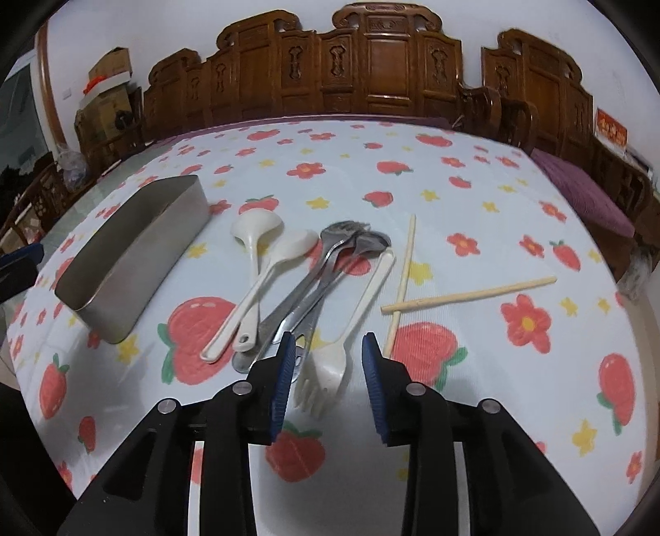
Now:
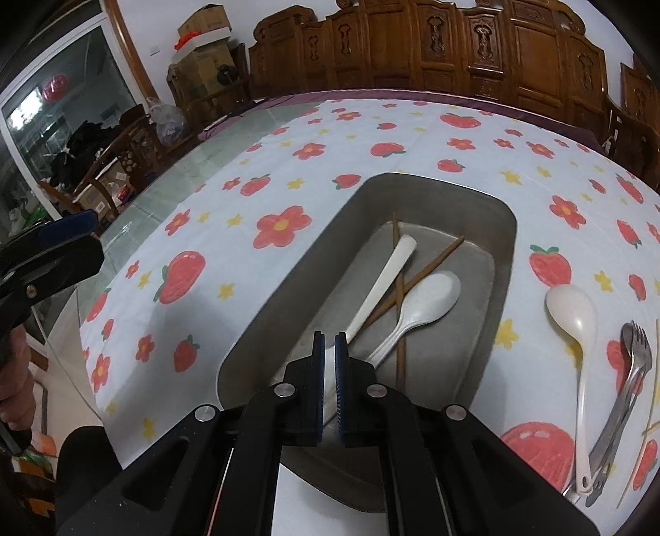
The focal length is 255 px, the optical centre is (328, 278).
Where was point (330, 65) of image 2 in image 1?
[206, 104]
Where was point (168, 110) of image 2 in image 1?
[73, 157]
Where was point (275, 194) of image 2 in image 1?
hidden
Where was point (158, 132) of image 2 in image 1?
[64, 179]
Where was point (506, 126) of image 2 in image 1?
[304, 128]
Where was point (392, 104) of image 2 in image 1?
[221, 135]
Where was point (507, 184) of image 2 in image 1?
[258, 169]
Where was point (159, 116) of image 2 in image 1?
[65, 163]
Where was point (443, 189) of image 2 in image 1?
[175, 181]
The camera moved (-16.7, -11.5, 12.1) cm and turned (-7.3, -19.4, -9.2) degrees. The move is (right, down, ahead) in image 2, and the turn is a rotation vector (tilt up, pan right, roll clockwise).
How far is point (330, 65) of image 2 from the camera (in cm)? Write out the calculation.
In image 1: (206, 104)
Lens distortion: too large to triangulate
Depth by eye: about 103.1 cm
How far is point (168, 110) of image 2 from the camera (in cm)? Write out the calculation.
In image 1: (73, 157)
Lens distortion: too large to triangulate
Depth by eye: about 122.0 cm
